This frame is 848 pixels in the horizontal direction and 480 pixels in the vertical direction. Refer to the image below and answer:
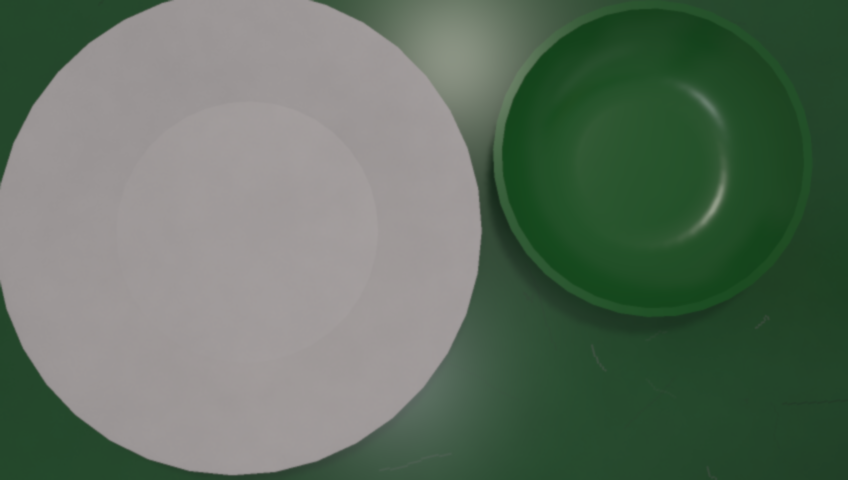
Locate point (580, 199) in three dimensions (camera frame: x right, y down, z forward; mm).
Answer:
(58, -15, 290)

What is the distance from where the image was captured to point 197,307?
0.946 feet

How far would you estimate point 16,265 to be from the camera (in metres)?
0.277

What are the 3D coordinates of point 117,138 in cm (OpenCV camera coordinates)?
(-11.3, -3.7, 28.7)

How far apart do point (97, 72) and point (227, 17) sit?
2.00 inches

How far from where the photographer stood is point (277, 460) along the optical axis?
272 millimetres

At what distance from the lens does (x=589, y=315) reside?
292mm

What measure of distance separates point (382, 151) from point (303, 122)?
1.28 inches

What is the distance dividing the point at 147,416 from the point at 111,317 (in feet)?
0.127

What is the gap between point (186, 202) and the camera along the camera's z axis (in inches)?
11.44

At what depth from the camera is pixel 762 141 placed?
0.933ft

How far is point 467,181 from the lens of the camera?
10.91 inches

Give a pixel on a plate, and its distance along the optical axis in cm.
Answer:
[238, 233], 29.0 cm

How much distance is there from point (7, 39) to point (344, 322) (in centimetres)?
16.9

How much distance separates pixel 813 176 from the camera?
0.295 metres
